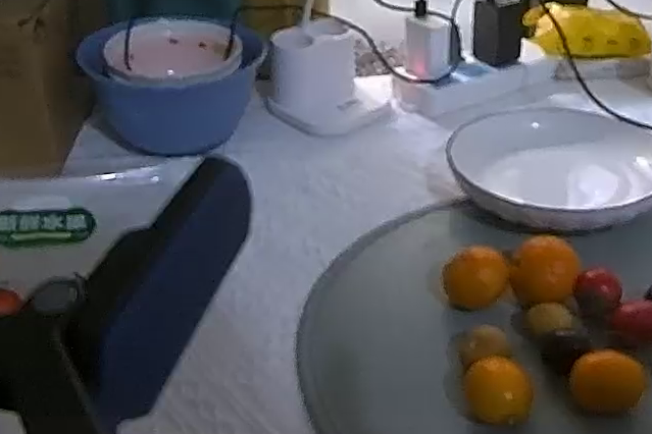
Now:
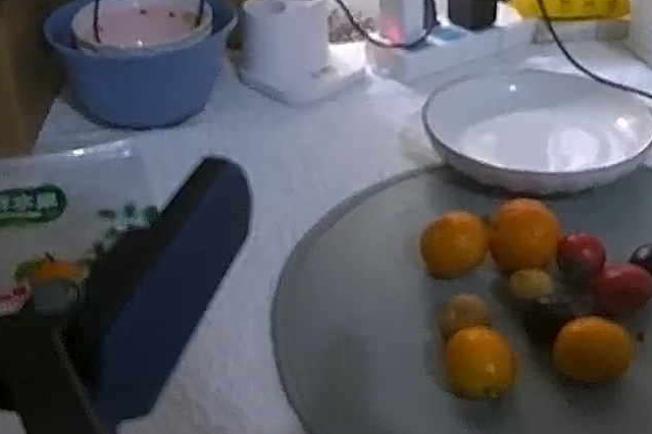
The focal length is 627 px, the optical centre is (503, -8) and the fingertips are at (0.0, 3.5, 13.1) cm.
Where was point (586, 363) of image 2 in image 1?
[600, 393]
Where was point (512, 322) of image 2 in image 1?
[531, 353]
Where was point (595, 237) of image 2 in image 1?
[612, 274]
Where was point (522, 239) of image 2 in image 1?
[543, 275]
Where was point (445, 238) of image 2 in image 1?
[468, 272]
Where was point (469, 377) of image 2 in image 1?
[487, 405]
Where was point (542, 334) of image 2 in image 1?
[559, 365]
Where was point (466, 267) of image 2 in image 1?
[487, 300]
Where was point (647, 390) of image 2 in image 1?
out of view
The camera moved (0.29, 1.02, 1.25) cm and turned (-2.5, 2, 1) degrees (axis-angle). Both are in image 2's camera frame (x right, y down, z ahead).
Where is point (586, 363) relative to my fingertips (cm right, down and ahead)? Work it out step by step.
Match in image 1: (600, 393)
Lens distortion: too large to triangulate
Depth by eye ≈ 24.9 cm
Right of the camera ≈ 3.8 cm
Down from the camera ≈ 17.0 cm
From the fingertips = (right, down, depth) − fingertips = (3.8, 17.0, 24.9) − (0.0, 3.5, 13.1) = (3.8, 13.5, 11.8) cm
Between the fingers? no
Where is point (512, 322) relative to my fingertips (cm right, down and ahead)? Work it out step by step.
Match in image 1: (531, 353)
Lens distortion: too large to triangulate
Depth by eye ≈ 29.8 cm
Right of the camera ≈ 0.5 cm
Down from the camera ≈ 17.5 cm
From the fingertips = (right, down, depth) − fingertips = (0.5, 17.5, 29.8) − (0.0, 3.5, 13.1) = (0.5, 14.0, 16.7) cm
Between the fingers? no
